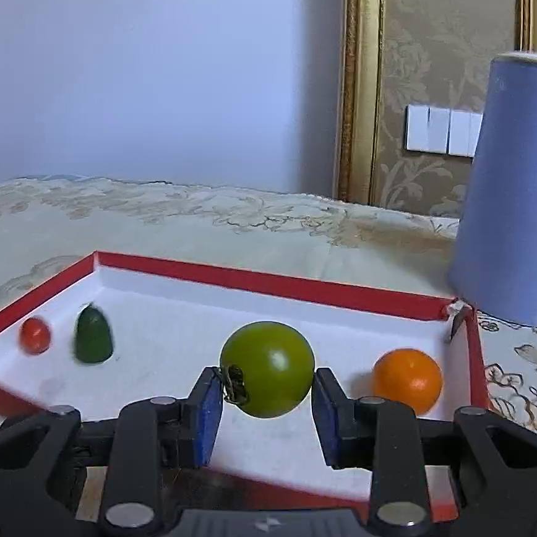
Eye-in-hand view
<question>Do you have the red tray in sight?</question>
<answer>Yes.</answer>
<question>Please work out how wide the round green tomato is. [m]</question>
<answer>The round green tomato is approximately 0.028 m in width.</answer>
